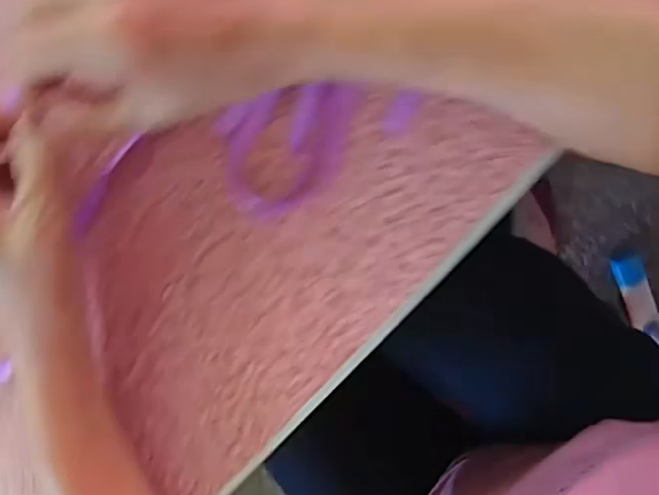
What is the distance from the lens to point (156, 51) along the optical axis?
0.711ft

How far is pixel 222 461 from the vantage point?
1.030 feet

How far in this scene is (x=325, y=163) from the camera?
29.9cm

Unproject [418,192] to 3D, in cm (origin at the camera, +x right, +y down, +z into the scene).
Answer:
(4.4, -2.7, 29.8)

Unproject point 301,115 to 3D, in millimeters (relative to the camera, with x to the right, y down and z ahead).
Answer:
(-13, -66, 298)

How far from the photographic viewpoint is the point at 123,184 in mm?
311

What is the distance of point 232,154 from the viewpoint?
11.95 inches

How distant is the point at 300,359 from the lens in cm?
30.6

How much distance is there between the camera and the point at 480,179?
0.295 meters

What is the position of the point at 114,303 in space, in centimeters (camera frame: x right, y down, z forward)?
(-11.7, 2.8, 31.7)

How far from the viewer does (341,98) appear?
295 millimetres

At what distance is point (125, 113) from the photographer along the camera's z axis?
244 mm
